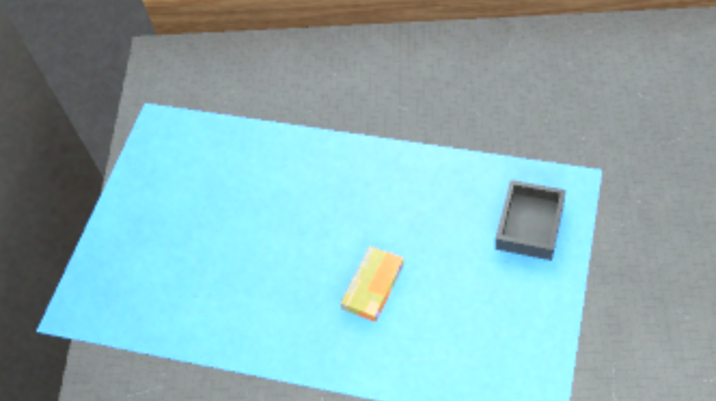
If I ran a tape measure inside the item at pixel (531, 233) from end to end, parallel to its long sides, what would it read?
7.1 cm

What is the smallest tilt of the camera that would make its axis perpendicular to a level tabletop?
34°

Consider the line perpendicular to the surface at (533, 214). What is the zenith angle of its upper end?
0°

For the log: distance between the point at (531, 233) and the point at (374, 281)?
19.1 cm

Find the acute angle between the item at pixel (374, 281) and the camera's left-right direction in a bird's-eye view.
65°

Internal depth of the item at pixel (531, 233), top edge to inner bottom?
1.9 cm

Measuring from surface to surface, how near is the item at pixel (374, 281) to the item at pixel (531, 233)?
10.5 cm

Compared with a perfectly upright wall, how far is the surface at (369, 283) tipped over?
90°

